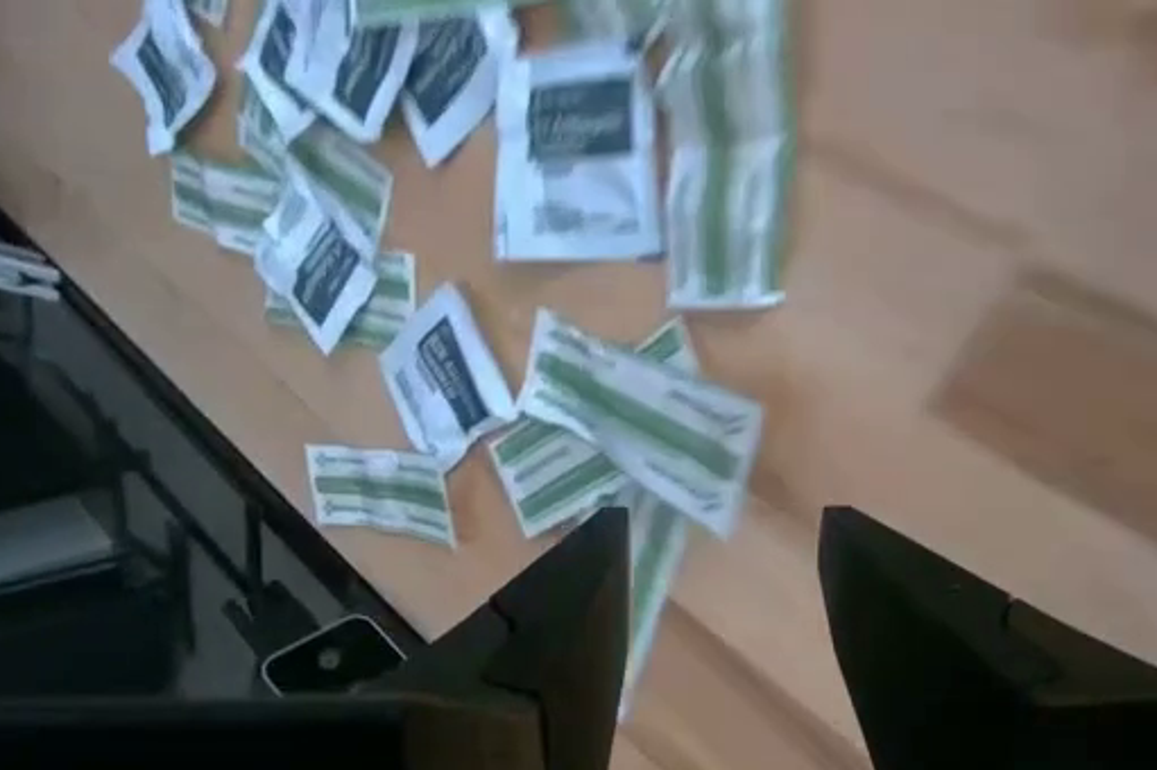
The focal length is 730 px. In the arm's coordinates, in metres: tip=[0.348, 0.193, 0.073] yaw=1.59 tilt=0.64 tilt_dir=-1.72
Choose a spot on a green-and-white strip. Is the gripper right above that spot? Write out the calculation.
Green-and-white strip: at (648, 426)
Spot straight below the gripper: (902, 418)
Offset right in the image ~ -0.068 m
Offset up in the image ~ -0.013 m
Image right, in the arm's axes = (cos(yaw), sin(yaw)) = (cos(1.59), sin(1.59)) = (-0.019, 1.000)
Image up, in the arm's axes = (-sin(yaw), cos(yaw)) = (-1.000, -0.019)
Move = offset right * image right + offset up * image up = -0.068 * (-0.019, 1.000) + (-0.013) * (-1.000, -0.019) = (0.014, -0.068) m
Target = tip + move = (0.348, 0.193) + (0.014, -0.068) = (0.362, 0.125) m
Distance to move = sqrt(0.014**2 + (-0.068)**2) = 0.069 m
Lined up (within 0.02 m)? 0.069 >= 0.02, so no
